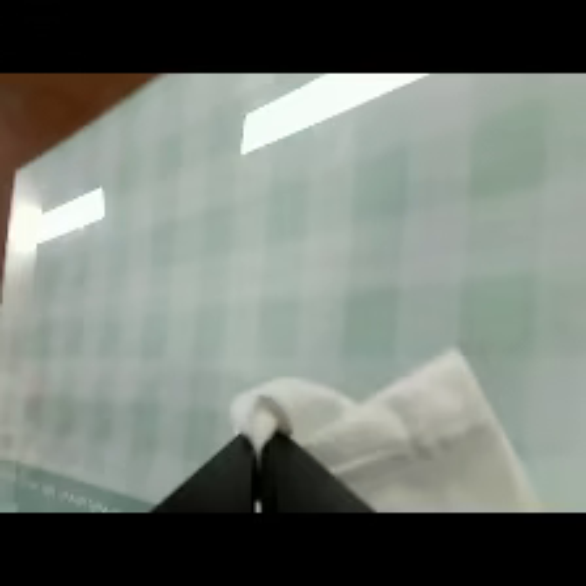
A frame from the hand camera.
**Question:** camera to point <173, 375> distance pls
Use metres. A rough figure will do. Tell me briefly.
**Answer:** Depth: 0.49 metres.

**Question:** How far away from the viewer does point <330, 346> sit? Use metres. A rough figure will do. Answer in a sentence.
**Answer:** Its depth is about 0.37 metres.

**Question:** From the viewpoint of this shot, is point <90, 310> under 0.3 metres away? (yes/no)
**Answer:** no

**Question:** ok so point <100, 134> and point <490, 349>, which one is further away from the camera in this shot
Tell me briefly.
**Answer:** Point <100, 134>, by depth.

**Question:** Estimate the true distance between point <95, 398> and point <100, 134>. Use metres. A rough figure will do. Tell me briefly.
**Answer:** Best guess: 0.28 metres.

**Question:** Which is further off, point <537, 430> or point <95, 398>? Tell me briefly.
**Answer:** point <95, 398>

